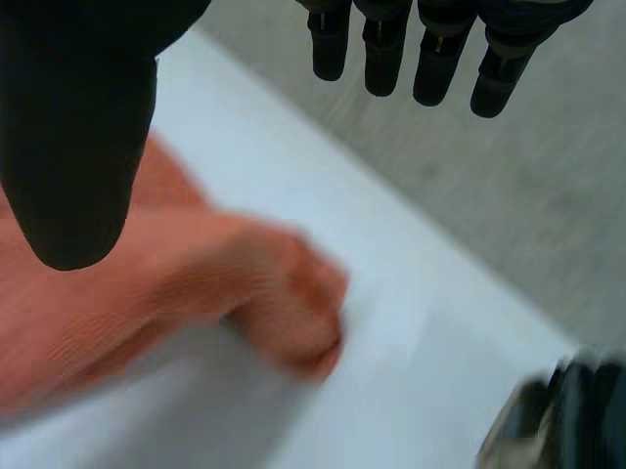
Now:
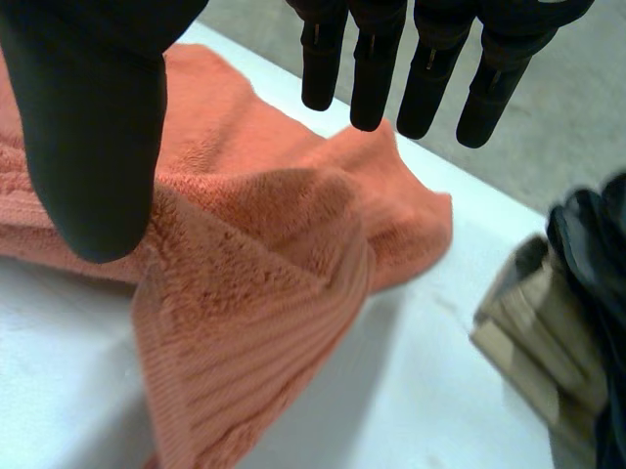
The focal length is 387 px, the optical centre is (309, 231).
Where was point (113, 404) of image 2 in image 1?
out of view
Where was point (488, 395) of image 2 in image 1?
out of view
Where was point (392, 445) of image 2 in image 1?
out of view
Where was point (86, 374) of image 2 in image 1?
out of view
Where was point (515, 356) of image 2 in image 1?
out of view
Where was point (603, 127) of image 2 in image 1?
[623, 271]
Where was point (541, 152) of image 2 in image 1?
[563, 279]
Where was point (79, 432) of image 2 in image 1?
out of view
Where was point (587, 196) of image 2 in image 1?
[586, 375]
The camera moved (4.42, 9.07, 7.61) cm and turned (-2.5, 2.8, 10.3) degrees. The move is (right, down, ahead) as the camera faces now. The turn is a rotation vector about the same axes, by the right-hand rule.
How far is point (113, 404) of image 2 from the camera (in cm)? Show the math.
In image 1: out of view, so can't triangulate
Depth by eye ≈ 12.8 cm
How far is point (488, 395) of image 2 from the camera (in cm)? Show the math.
In image 1: out of view, so can't triangulate
Depth by eye ≈ 20.5 cm
